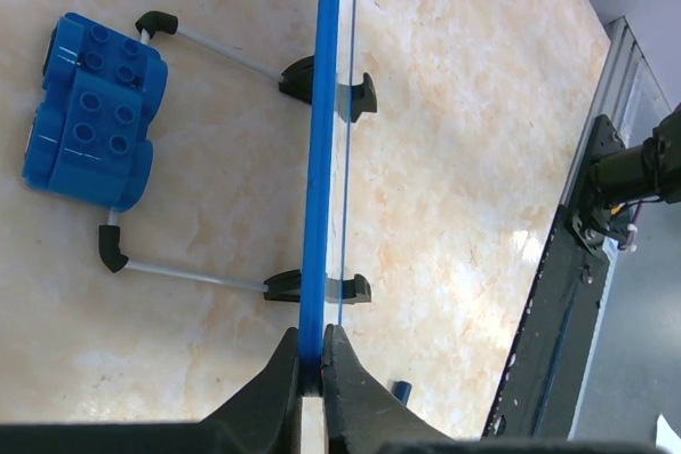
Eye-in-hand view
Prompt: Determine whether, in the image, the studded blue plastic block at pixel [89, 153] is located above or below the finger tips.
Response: Above.

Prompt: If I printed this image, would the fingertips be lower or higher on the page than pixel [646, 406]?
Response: Higher.

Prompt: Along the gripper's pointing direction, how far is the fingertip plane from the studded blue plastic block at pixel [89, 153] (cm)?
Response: 11.4 centimeters.

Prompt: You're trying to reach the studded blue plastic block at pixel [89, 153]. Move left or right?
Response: Left.

